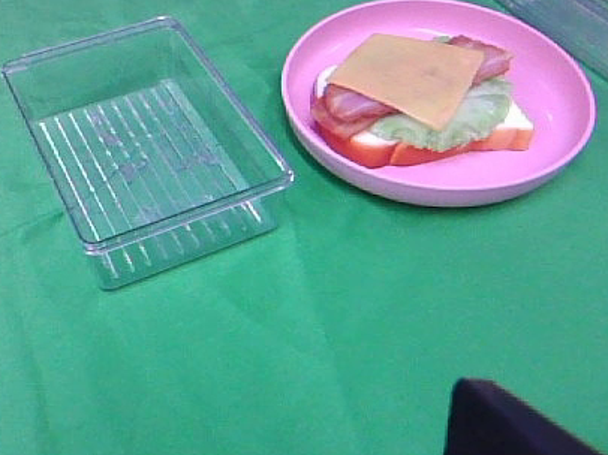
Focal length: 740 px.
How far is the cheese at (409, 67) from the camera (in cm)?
52.8
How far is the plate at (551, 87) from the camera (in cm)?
49.9
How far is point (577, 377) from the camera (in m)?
0.400
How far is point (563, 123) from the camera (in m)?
0.513
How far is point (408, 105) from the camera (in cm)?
48.8
